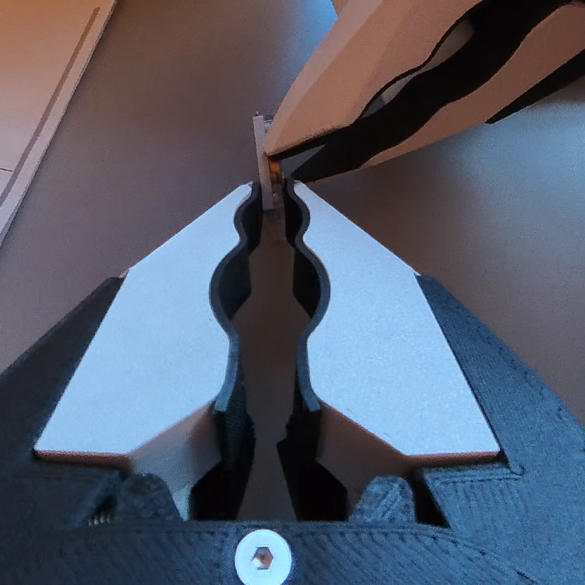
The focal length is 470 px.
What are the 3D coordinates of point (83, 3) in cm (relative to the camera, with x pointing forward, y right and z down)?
(18.6, -9.0, -12.5)

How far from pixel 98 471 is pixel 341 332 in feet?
0.14

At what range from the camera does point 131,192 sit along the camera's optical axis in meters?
0.17

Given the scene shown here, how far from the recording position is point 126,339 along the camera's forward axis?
0.271 ft

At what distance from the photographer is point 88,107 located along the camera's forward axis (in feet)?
0.58

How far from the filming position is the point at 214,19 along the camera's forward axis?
0.19 m

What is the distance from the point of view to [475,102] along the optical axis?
143 millimetres

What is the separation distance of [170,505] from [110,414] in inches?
0.69

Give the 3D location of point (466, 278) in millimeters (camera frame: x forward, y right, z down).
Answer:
(172, 62, -7)

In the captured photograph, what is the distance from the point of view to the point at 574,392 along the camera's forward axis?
16.5cm

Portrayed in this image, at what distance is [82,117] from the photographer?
175 millimetres

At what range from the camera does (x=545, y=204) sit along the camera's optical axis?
182 millimetres

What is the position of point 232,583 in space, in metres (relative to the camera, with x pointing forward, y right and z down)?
(0.053, -0.006, 0.029)

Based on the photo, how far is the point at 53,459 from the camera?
0.220 feet
